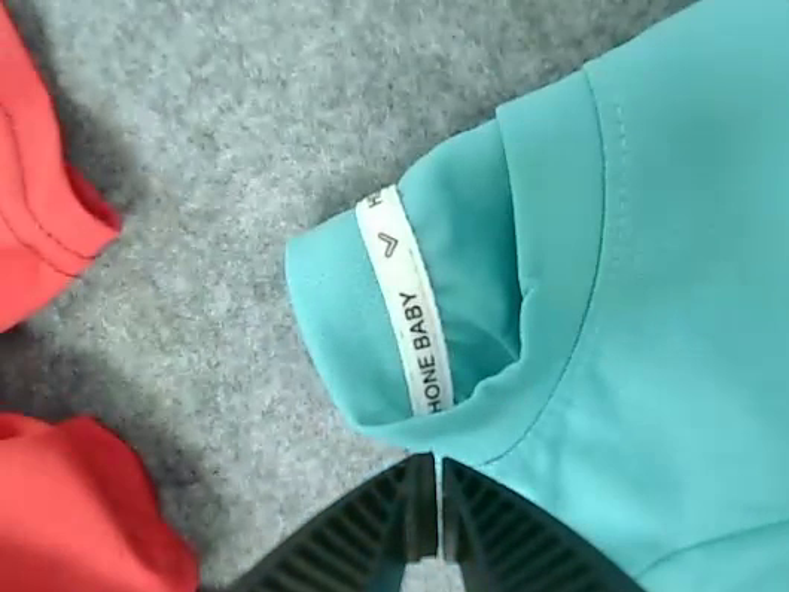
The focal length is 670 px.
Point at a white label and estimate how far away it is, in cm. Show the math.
Position in the image: (407, 307)
Opposite edges: (377, 193), (440, 410)
Span in pixels = sqrt((440 - 377)^2 + (410 - 193)^2) = 226 px
Physical span ≈ 5.1 cm
Distance = focal length * physical span / span in pixels = 670 * 5.1 / 226 = 15.1 cm
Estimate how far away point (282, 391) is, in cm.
17.5
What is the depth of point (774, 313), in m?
0.156
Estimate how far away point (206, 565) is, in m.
0.187
